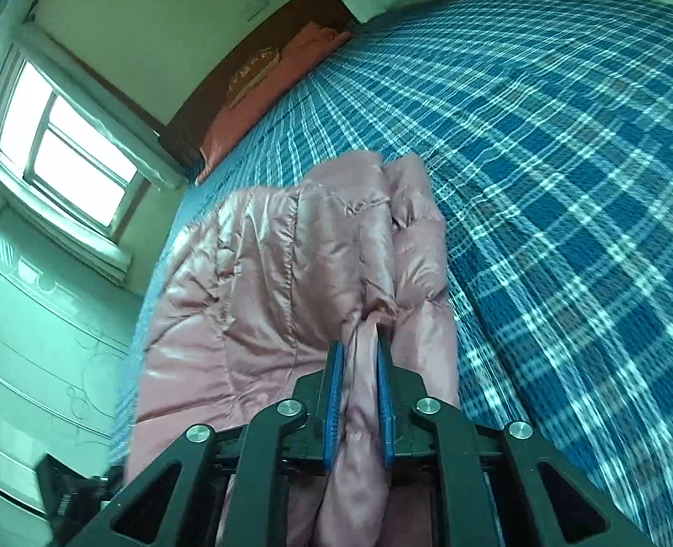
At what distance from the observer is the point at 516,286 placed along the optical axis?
141 millimetres

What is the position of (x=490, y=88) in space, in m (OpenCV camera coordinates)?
(0.156, -0.194, 0.238)

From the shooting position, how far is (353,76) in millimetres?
569

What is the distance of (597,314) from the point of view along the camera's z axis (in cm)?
10.2

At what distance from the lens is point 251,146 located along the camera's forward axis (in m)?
0.910

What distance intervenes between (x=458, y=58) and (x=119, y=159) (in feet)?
8.074

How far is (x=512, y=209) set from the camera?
16.4 centimetres

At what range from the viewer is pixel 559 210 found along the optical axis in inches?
5.49

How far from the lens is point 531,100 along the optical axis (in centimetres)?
19.1

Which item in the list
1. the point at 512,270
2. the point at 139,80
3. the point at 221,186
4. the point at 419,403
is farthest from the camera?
the point at 139,80

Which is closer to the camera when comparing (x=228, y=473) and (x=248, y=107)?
(x=228, y=473)

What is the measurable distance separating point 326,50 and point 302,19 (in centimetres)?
52.5

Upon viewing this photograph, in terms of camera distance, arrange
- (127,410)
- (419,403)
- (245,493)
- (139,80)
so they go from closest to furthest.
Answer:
(245,493), (419,403), (127,410), (139,80)

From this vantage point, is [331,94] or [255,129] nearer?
[331,94]

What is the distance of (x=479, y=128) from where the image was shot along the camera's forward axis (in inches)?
8.69

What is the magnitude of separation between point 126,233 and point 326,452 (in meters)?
2.608

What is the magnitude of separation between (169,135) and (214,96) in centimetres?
40.9

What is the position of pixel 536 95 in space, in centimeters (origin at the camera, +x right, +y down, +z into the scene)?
(17.6, -16.3, 18.9)

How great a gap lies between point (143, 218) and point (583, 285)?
2493 millimetres

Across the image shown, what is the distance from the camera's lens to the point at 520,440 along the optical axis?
5.8 centimetres

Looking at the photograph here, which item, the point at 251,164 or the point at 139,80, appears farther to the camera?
the point at 139,80

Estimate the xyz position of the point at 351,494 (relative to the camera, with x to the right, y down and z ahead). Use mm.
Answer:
(3, 73, 80)

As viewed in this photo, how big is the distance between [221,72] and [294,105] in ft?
3.513
